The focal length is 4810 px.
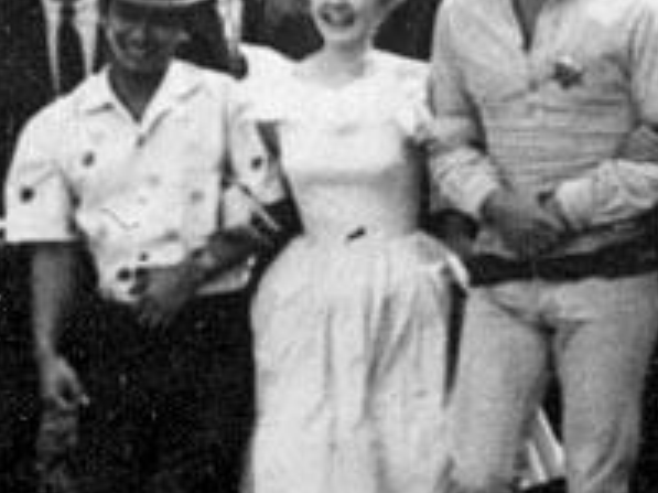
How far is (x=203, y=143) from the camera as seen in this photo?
10.0 meters

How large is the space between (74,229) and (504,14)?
1.00 metres

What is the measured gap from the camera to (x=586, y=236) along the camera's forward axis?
990 centimetres

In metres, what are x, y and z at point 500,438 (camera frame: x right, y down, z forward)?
(0.36, 0.40, 9.97)

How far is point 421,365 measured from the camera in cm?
1005

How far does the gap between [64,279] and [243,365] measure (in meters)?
0.42

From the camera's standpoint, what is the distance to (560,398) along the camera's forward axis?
1073cm

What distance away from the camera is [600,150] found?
9.91 metres

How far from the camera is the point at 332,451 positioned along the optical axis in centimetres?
996

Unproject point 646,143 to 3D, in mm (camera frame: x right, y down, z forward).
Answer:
(650, -210, 9909)

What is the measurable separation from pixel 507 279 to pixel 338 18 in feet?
2.12

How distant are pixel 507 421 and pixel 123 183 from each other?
94 centimetres

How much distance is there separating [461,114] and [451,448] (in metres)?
0.70

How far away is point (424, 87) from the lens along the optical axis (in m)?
10.1

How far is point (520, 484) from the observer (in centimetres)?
1007

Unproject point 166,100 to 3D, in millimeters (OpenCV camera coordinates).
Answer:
(-337, -303, 10007)

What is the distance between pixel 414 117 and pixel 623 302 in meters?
0.58

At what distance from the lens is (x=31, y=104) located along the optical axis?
405 inches
